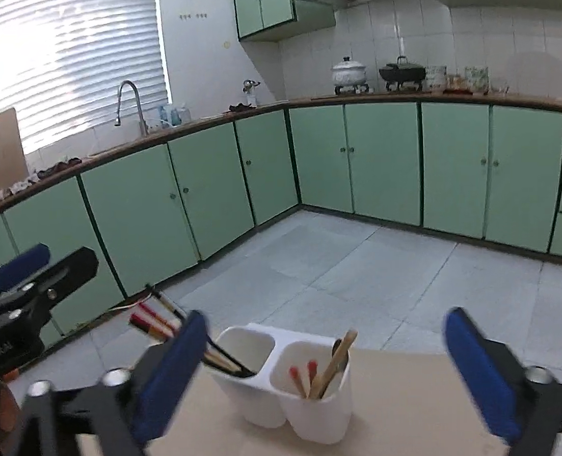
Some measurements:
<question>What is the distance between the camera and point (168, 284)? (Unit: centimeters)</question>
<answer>166.9 cm</answer>
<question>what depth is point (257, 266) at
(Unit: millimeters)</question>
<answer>1688 mm</answer>
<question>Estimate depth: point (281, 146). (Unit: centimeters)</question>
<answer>204.4 cm</answer>
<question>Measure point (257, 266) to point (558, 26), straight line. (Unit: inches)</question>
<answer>87.8 in</answer>
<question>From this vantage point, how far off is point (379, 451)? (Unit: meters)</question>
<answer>0.274 m</answer>
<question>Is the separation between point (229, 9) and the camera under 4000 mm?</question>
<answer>Yes</answer>
